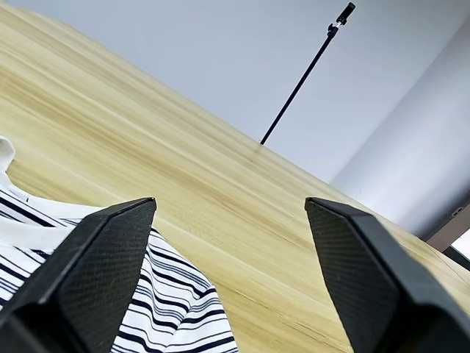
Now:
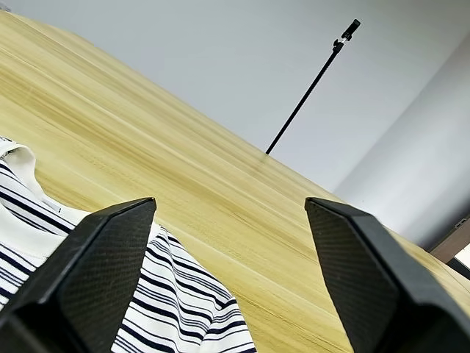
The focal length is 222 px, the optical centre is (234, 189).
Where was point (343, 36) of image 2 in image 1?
[338, 20]
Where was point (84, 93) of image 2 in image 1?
[65, 82]
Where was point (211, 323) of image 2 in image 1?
[187, 312]
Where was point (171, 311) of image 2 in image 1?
[145, 301]
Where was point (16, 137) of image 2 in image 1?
out of view
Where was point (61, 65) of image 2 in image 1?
[43, 53]
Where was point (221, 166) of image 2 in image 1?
[210, 156]
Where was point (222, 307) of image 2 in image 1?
[200, 296]
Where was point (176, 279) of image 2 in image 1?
[153, 269]
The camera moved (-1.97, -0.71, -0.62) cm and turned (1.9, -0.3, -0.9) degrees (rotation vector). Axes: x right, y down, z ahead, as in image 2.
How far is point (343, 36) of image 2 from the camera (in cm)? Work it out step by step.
Same point in image 1: (338, 20)
Lens distortion: small
Corrected for the turn = (338, 20) rotated by (-1.9, 0.3, 0.9) degrees = (339, 33)
Shift in x = 339 − 343 = -4 px, too small to triangulate
Estimated depth ≈ 90.4 cm
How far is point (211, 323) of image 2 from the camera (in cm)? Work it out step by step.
Same point in image 1: (187, 312)
Lens distortion: small
Corrected for the turn = (187, 312) rotated by (-1.9, 0.3, 0.9) degrees = (185, 321)
Shift in x = 185 − 211 = -26 px
Pixels from centre = 185 − 234 = -49 px
Depth = (focal length × move right − pixels from centre × move ahead) ÷ shift = (222 × (-1.97) − (-49) × (-0.62)) ÷ (-26) = (-437.34 − 30.38) ÷ (-26) = -467.72 ÷ (-26) = 18.0 cm
